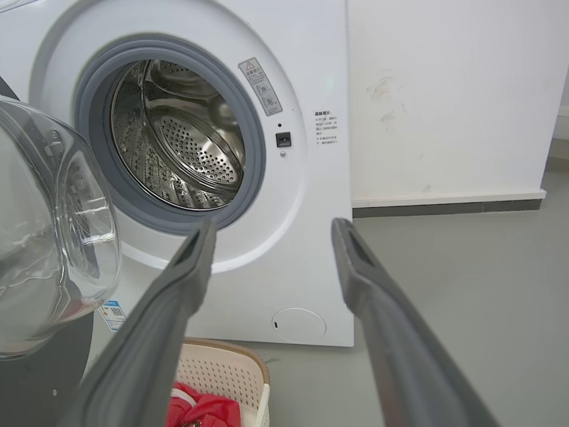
**how far past point x=243, y=365 is point x=451, y=131, depth-wise
(a) 42.4 centimetres
(b) 12.6 centimetres
(c) 23.1 centimetres
(d) 6.8 centimetres**
(a)

**Measure point x=454, y=130 to point x=524, y=59, straight line.
(a) 25.3 centimetres
(b) 45.7 centimetres**
(a)

**Distance of point x=454, y=130 from the lens?
(a) 93.9 centimetres
(b) 45.8 centimetres
(c) 192.8 centimetres
(d) 22.3 centimetres**
(a)

**How far off is point x=412, y=93 from whoever took this picture?
(a) 42.7 centimetres
(b) 90.1 centimetres**
(b)

**Checking: how far is point x=450, y=204 from point x=243, y=365?
(a) 89.6 centimetres
(b) 131.3 centimetres**
(a)

